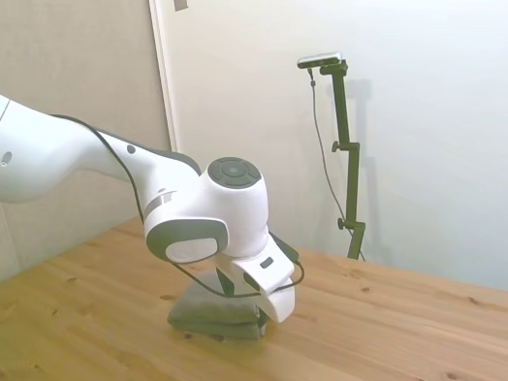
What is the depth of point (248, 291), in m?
0.621
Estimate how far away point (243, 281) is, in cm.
61.8
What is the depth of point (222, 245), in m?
0.512
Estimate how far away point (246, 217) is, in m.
0.501
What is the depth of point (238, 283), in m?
0.641
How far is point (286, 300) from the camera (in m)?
0.564
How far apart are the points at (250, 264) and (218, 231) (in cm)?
9.6
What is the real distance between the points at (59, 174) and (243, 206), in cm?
22.6
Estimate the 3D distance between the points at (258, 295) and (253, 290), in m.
0.011
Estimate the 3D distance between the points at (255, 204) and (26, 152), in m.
0.277
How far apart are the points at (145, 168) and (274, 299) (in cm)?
26.8
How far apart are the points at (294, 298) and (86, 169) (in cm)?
36.1
